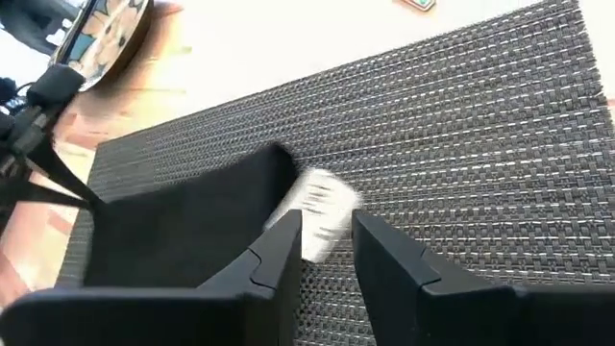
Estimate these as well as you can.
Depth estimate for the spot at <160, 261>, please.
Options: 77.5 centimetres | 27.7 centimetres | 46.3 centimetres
27.7 centimetres
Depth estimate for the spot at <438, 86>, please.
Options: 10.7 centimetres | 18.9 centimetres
18.9 centimetres
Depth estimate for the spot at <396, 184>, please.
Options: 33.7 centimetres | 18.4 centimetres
18.4 centimetres
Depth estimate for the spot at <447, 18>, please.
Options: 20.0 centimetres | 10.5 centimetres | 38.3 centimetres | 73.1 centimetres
20.0 centimetres
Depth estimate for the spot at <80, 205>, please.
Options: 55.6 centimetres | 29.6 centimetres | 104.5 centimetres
29.6 centimetres
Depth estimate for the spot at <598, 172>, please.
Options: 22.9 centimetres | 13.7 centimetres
13.7 centimetres
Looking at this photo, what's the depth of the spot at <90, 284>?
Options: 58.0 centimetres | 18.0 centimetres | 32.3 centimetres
32.3 centimetres
